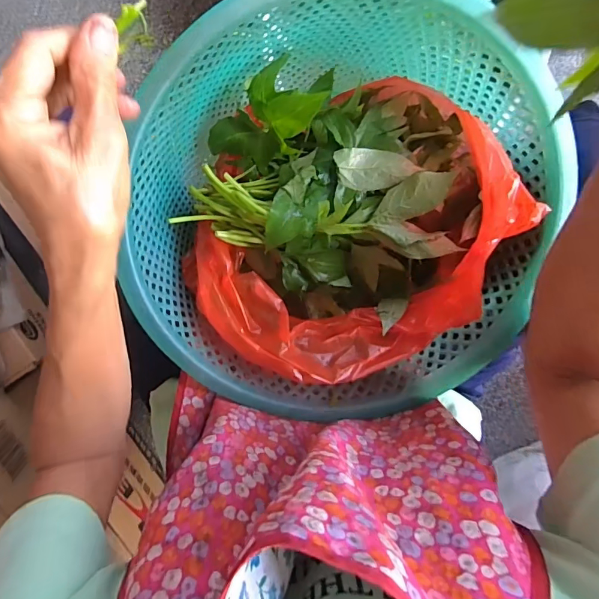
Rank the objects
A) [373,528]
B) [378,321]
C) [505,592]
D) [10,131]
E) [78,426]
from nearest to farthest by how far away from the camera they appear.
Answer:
[10,131] < [373,528] < [505,592] < [78,426] < [378,321]

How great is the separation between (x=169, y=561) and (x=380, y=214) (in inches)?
10.86

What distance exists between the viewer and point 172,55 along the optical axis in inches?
10.54

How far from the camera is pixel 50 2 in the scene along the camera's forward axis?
0.62 metres

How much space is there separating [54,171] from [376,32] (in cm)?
28.0

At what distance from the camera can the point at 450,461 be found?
31.6cm

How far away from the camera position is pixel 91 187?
19.2 centimetres

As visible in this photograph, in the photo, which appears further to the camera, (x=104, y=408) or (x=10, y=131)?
(x=104, y=408)

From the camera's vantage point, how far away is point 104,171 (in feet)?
0.64

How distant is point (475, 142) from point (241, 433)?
0.915 ft

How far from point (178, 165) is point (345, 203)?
159 millimetres

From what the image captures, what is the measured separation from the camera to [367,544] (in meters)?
0.19

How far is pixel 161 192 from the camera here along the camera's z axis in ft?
1.21

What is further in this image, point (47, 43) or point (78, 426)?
point (78, 426)

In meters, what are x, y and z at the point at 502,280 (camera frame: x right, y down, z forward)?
(0.170, -0.020, 0.399)

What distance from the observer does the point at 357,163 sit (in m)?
0.36

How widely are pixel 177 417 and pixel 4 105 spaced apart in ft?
0.96

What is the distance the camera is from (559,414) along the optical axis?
327mm

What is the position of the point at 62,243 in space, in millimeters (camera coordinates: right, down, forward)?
(-121, -29, 204)

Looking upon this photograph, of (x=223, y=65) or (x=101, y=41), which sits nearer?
(x=101, y=41)

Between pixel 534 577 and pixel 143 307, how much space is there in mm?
285

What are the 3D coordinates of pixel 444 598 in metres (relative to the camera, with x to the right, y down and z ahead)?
(0.062, 0.131, 0.224)

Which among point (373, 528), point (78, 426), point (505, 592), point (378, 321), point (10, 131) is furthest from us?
point (378, 321)
